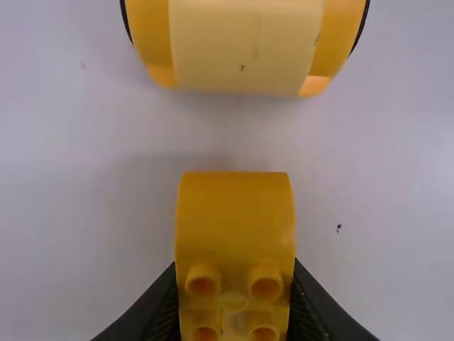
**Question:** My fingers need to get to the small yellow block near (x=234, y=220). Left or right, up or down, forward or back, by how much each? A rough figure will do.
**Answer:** left: 0.00 metres, up: 0.03 metres, back: 0.01 metres

